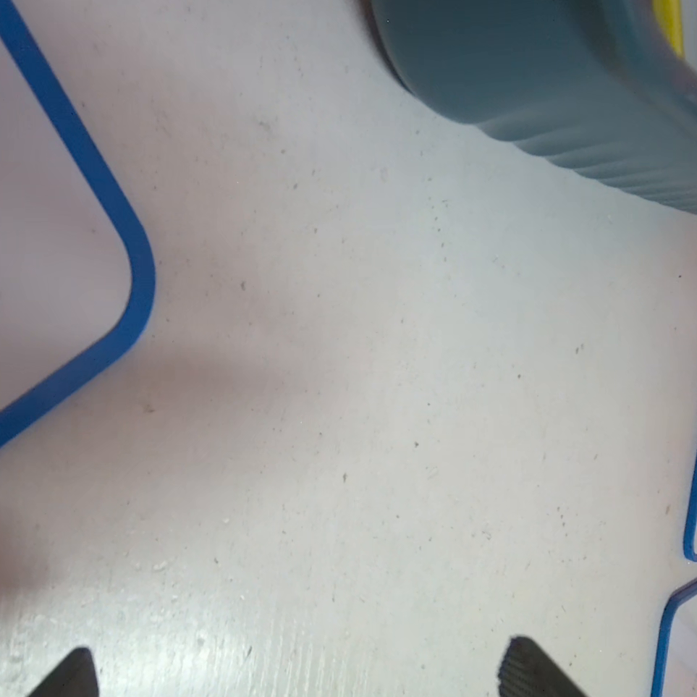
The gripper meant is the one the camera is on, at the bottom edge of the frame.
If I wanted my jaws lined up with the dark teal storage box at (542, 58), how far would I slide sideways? Right: 2.4 inches.
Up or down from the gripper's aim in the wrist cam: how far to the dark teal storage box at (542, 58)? Up: 4.1 inches.
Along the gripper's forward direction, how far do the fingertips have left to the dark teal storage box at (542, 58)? 2.8 inches.
